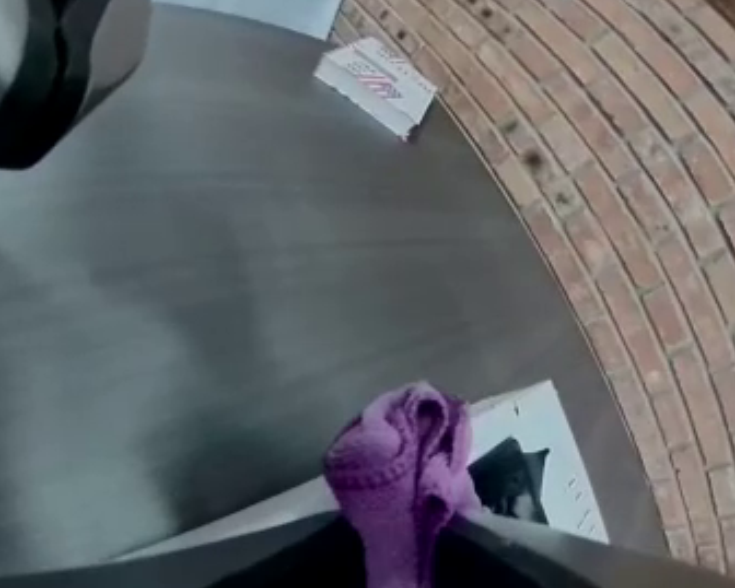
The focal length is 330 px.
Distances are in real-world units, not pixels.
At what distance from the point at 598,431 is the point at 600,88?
60.1cm

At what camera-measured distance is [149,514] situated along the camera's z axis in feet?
0.45

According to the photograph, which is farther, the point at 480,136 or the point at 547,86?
the point at 480,136

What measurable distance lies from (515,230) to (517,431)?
0.47 meters

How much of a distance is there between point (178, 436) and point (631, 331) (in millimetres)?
663

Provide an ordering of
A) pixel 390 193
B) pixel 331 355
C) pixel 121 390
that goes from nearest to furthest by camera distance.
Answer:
pixel 121 390 < pixel 331 355 < pixel 390 193

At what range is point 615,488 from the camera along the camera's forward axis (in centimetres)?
37.9

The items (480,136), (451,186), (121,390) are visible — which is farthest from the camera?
(480,136)

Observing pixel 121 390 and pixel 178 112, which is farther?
pixel 178 112

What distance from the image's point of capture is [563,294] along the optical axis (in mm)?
571

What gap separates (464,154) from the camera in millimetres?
627

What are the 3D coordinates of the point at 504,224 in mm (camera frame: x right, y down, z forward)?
(241, -130, 562)

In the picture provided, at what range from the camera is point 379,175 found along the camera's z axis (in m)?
0.41

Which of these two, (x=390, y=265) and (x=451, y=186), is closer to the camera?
(x=390, y=265)

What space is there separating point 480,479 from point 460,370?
168 millimetres

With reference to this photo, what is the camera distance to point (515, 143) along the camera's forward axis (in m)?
0.61

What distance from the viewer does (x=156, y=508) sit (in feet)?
0.46

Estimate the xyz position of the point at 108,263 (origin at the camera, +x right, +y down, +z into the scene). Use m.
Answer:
(-0.170, -0.025, 0.193)

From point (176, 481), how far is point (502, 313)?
393 millimetres

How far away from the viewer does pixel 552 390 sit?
0.770ft

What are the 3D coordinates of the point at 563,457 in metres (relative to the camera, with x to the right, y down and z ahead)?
(0.146, 0.119, 0.200)

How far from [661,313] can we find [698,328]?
70 millimetres

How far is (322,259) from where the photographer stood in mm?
292
